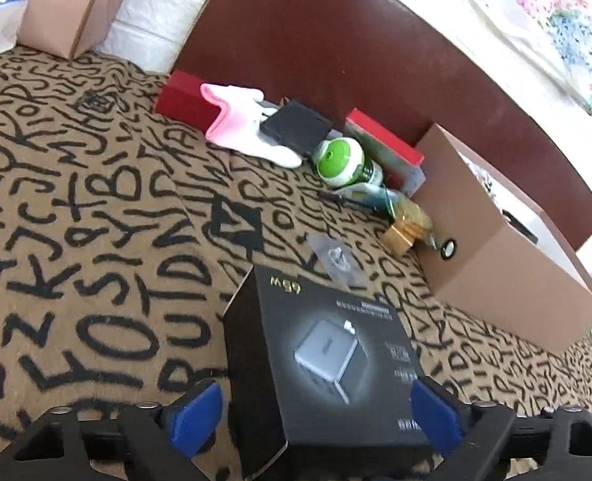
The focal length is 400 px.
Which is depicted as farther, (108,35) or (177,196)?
(108,35)

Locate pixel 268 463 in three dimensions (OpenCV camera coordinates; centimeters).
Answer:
(-1.1, 8.3, 13.2)

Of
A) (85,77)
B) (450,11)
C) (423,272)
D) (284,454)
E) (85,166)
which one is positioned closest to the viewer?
(284,454)

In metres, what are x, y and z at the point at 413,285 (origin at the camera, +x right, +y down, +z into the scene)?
(0.123, 0.045, 0.403)

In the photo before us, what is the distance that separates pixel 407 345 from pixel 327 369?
6.6cm

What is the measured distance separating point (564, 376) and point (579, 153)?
459 mm

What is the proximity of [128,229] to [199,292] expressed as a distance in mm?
64

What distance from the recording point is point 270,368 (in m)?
0.149

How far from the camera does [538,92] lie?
1.879ft

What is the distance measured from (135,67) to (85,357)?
1.340 ft

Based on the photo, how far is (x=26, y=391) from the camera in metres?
0.130

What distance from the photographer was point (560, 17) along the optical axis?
0.451 meters

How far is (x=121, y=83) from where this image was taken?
1.293ft

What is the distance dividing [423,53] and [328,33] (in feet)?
0.458

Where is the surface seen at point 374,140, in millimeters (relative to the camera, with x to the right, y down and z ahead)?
(91, -120, 455)

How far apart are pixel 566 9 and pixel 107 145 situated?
64.8 cm

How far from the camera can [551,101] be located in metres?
0.582

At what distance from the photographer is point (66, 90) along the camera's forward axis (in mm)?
322

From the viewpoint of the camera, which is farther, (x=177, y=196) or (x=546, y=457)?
(x=177, y=196)

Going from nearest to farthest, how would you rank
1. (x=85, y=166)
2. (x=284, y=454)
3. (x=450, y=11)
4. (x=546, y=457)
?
(x=546, y=457) < (x=284, y=454) < (x=85, y=166) < (x=450, y=11)

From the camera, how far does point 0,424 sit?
4.43 inches

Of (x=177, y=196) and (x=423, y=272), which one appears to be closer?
(x=177, y=196)

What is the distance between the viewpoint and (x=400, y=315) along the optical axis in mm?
339
